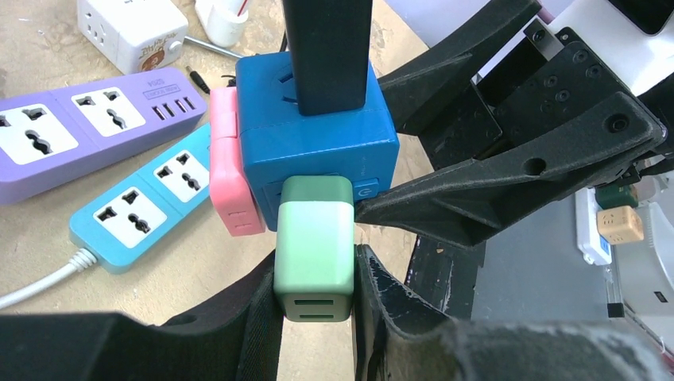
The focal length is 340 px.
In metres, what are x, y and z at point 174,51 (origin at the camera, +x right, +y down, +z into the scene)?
(-0.154, -0.130, 0.310)

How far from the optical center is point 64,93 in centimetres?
22.3

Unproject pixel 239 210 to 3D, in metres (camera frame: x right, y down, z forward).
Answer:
(-0.044, 0.007, 0.145)

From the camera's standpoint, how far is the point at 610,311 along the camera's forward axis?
714 mm

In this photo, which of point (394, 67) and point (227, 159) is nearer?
point (227, 159)

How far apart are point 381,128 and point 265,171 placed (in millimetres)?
46

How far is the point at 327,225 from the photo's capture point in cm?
11.5

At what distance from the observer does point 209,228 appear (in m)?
0.30

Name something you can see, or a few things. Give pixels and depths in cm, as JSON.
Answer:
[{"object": "green plug", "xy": [314, 258], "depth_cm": 10.9}]

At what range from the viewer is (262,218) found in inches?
6.11

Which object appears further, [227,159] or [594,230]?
[594,230]

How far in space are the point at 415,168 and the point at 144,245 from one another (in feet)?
1.19

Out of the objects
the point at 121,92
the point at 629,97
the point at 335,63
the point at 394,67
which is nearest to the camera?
the point at 335,63

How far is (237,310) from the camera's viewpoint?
81mm

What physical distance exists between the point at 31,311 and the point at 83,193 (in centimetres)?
8.4

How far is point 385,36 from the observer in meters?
0.56

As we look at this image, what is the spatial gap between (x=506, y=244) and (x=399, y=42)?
15.09 inches

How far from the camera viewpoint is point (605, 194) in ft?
2.38
